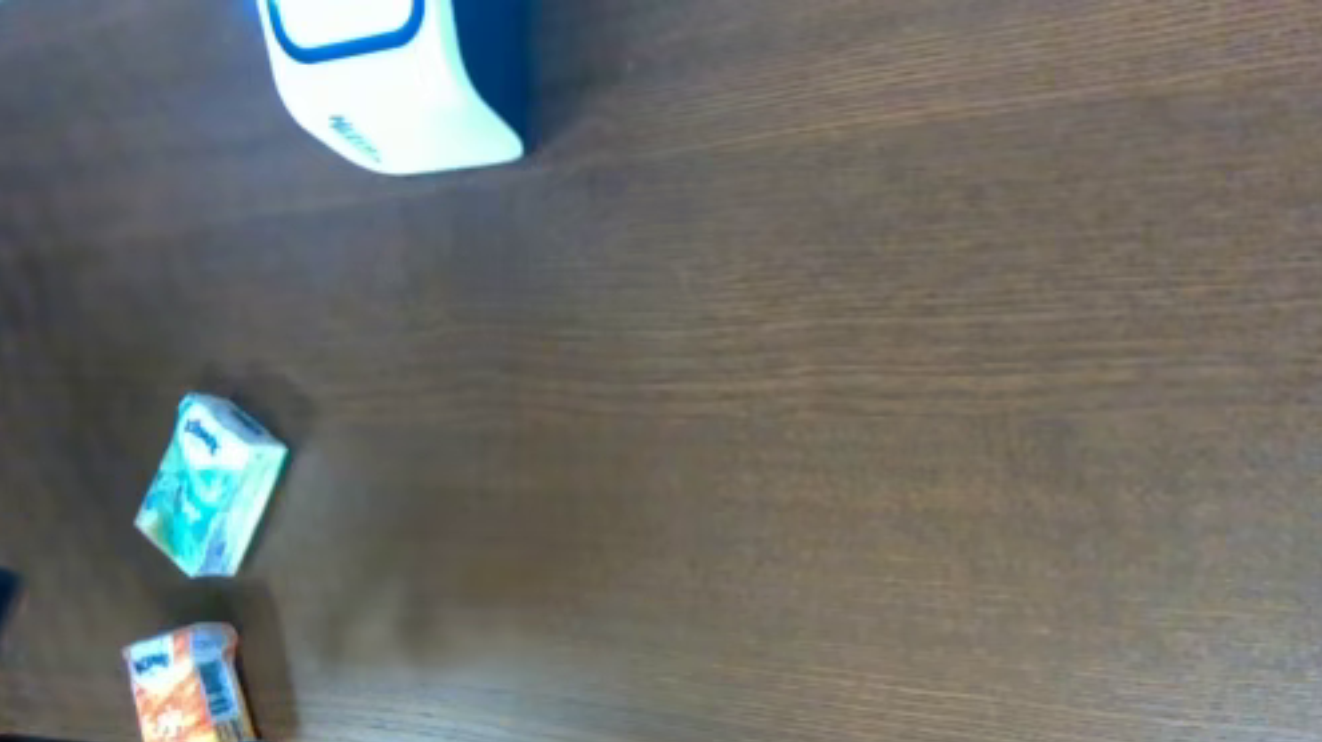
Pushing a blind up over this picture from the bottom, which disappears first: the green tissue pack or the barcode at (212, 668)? the barcode
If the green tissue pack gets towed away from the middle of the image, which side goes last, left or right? right
